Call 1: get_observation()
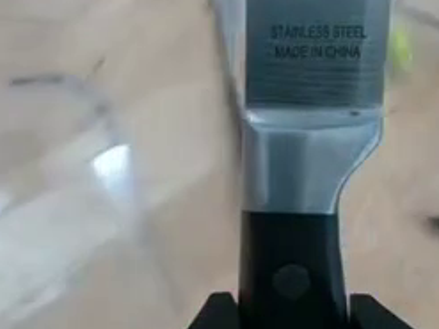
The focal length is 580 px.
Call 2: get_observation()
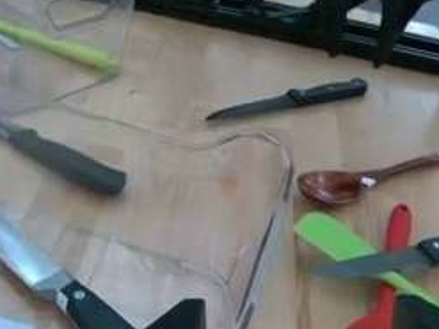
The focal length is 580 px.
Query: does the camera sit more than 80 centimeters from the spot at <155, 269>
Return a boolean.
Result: False
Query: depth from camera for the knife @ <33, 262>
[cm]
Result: 33.2 centimeters
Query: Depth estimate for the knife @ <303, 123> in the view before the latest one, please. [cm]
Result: 8.1 centimeters
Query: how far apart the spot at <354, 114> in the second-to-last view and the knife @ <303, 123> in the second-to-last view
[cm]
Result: 0.7 centimeters
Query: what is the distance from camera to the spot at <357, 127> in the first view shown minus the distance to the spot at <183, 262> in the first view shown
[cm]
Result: -18.6 centimeters
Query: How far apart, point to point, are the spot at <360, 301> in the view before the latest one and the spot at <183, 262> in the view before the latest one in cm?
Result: 17.5 centimeters
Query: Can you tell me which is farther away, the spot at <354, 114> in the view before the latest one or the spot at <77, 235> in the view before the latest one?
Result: The spot at <77, 235> in the view before the latest one
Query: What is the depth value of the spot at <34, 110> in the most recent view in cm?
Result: 47.9 centimeters
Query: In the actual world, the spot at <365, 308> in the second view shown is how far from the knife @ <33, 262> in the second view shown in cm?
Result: 20.5 centimeters
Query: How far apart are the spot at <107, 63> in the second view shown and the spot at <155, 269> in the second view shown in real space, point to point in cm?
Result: 25.7 centimeters
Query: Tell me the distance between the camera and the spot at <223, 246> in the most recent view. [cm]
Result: 38.6 centimeters
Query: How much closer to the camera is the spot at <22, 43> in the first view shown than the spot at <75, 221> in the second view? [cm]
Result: 12.2 centimeters
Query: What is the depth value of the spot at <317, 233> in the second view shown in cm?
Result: 37.8 centimeters
